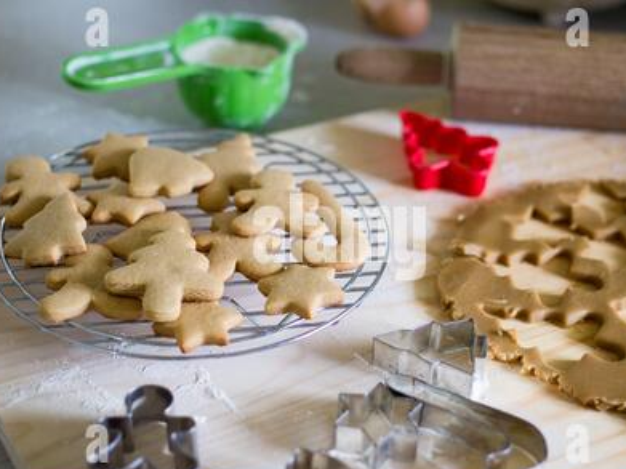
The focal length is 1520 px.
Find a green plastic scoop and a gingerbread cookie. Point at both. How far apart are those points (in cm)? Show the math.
Green plastic scoop: at (207, 76), depth ≈ 100.9 cm
Gingerbread cookie: at (165, 276), depth ≈ 81.7 cm
Offset across the image ≈ 13.1 cm
Depth offset = 100.9 - 81.7 = 19.2 cm
Distance = √(offset across the image² + depth offset²) = √(13.1² + 19.2²) = 23.2 cm
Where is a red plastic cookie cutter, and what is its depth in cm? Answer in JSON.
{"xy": [453, 152], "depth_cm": 101.5}
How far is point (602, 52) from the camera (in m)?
1.03
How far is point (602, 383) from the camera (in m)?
0.82
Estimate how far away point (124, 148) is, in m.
0.93
